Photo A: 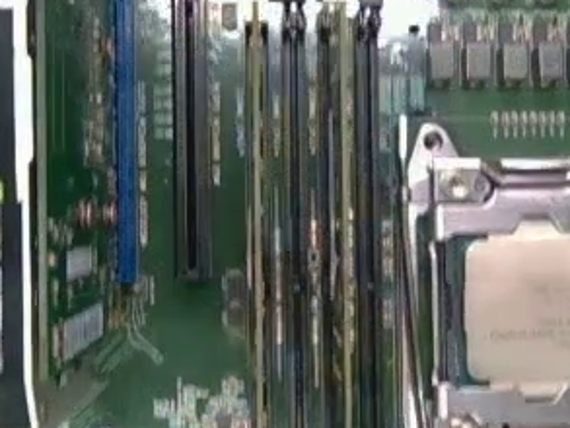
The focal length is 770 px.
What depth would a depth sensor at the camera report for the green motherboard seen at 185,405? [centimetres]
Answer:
I'd say 21.7 cm.
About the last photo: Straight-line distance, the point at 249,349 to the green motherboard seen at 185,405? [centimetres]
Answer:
approx 2.4 cm
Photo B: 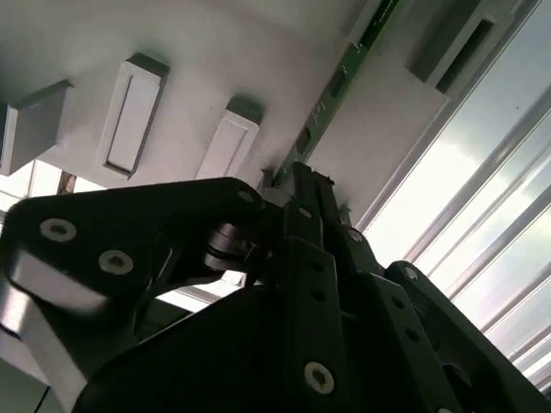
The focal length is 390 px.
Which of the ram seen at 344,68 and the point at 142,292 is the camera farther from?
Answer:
The ram seen at 344,68, it's more distant.
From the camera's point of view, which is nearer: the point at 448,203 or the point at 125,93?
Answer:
The closer one is the point at 125,93.
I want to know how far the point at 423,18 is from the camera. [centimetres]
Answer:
The point at 423,18 sits about 16.3 cm away.
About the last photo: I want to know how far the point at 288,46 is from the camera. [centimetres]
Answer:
17.1 cm.
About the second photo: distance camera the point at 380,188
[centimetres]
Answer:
I'd estimate 20.7 cm.
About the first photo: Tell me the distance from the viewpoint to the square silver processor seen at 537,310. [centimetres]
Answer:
Maybe 21.1 cm.
